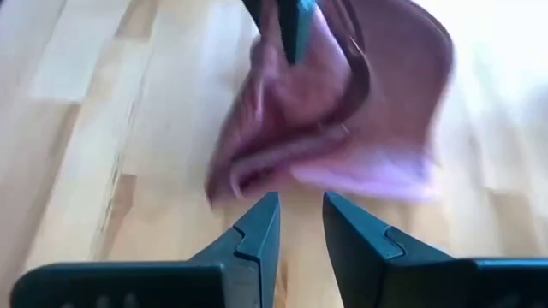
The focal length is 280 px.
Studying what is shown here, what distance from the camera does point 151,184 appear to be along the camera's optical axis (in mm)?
220

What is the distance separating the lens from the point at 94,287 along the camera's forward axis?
35 millimetres

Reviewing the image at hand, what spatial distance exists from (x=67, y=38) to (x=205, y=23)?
0.13 m

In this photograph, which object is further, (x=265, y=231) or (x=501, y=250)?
(x=501, y=250)

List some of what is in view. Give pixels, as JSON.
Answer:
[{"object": "hat", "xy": [342, 111]}]

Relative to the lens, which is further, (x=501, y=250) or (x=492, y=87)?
(x=492, y=87)

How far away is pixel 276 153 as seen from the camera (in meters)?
0.21

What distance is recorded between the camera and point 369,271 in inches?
2.58

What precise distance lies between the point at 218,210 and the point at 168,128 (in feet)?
0.28

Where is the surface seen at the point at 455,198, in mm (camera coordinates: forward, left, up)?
(244, -156, -39)

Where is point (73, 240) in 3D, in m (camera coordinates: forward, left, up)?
(0.201, 0.150, -0.062)

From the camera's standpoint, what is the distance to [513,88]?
11.57 inches

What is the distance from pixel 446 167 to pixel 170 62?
275 millimetres

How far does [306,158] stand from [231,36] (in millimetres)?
154

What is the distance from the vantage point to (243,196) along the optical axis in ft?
0.70

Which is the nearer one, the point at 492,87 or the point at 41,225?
the point at 41,225

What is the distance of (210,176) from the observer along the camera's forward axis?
22.3cm

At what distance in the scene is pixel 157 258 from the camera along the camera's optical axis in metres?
0.20
